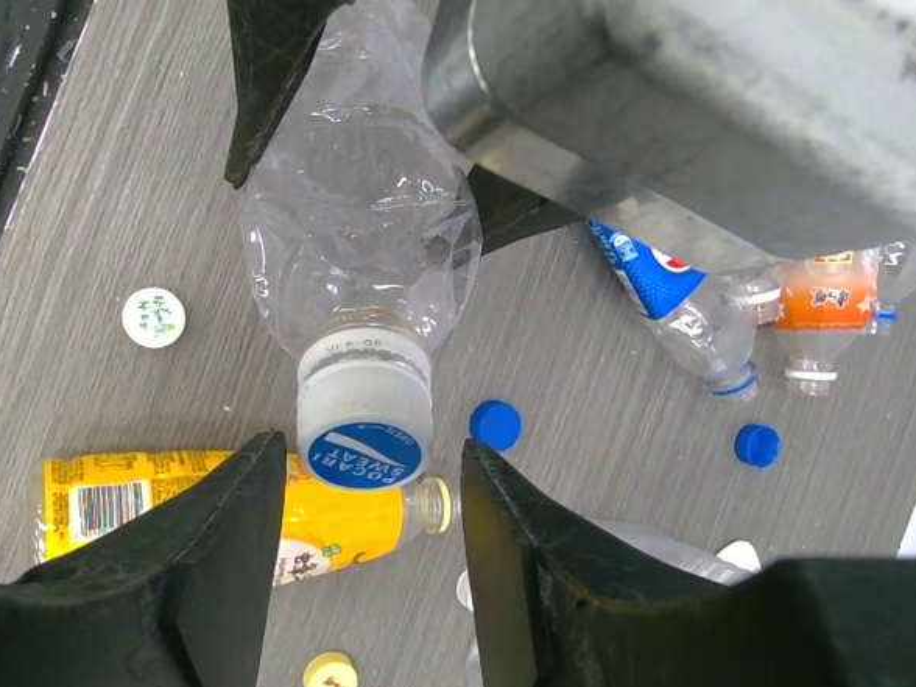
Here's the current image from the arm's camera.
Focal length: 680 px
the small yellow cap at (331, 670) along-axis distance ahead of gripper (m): 0.03
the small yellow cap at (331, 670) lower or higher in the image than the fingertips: lower
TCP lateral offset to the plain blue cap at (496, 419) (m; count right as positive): +0.07
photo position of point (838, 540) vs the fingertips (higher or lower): lower
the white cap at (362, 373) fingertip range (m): 0.02
